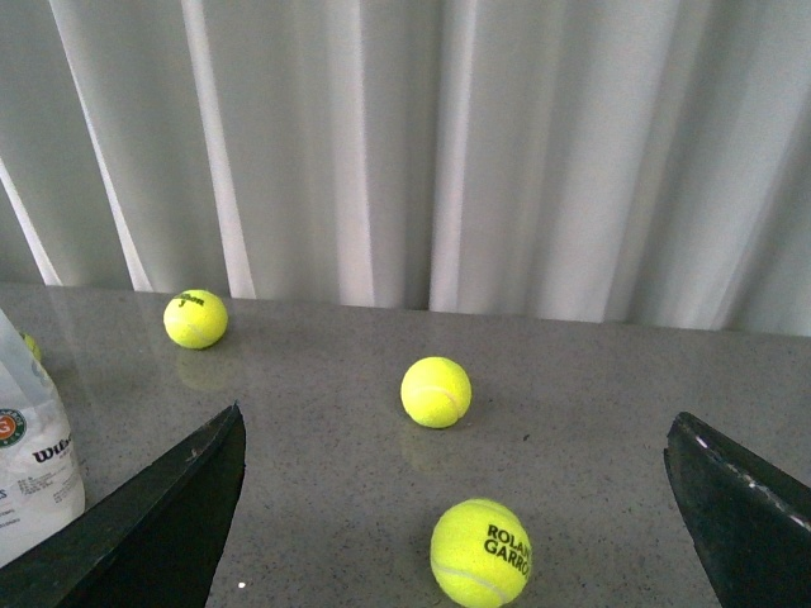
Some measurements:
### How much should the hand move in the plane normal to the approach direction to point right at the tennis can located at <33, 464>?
Left 24.0cm and down 16.9cm.

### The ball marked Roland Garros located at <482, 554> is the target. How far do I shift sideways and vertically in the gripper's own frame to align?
Right 3.9cm and down 21.9cm.

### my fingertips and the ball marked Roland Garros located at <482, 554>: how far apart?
25.3cm.

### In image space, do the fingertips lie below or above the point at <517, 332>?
Below.

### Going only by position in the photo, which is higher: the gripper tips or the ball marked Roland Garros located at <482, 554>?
The gripper tips.

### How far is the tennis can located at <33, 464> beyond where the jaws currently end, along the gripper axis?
14.5cm.

